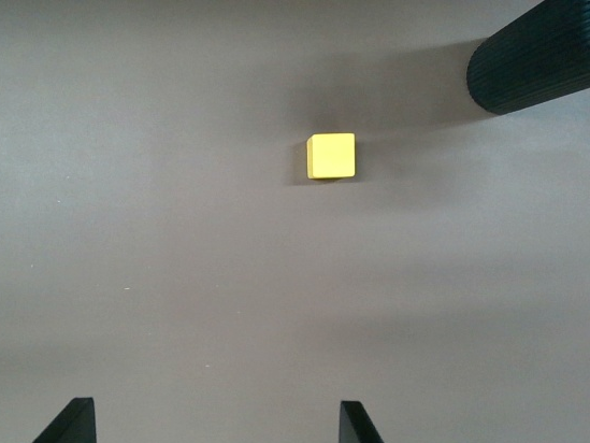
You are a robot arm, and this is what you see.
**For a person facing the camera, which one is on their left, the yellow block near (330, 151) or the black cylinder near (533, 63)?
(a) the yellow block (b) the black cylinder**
(b)

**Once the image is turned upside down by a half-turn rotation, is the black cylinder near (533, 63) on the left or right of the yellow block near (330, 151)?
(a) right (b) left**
(b)

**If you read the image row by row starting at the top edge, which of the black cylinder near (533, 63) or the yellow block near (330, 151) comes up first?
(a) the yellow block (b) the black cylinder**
(b)

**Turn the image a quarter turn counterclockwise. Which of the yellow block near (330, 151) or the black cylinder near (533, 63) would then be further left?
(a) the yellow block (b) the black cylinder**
(b)

